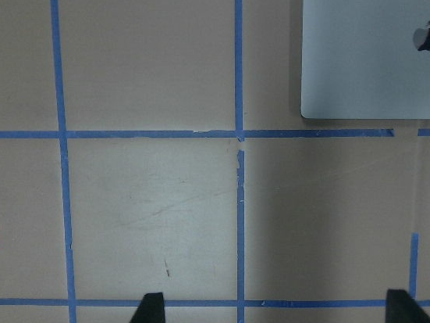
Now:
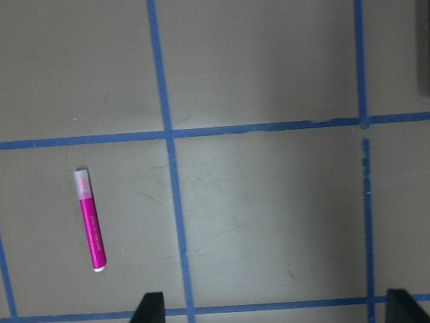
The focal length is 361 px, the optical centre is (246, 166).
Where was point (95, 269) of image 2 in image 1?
out of view
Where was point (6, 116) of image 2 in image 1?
out of view
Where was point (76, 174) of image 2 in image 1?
out of view
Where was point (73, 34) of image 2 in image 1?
out of view
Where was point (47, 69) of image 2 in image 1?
out of view
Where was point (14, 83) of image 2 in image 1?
out of view
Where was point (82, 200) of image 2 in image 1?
out of view
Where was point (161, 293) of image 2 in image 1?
on the gripper
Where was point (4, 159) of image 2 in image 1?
out of view
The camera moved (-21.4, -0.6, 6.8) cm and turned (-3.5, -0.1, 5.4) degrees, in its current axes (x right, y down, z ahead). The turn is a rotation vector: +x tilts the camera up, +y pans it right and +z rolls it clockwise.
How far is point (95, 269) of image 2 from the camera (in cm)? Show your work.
Same point in image 1: out of view, so can't triangulate
Depth ~ 44.1 cm
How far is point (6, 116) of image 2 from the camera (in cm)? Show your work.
Same point in image 1: out of view, so can't triangulate
Depth ~ 41.2 cm
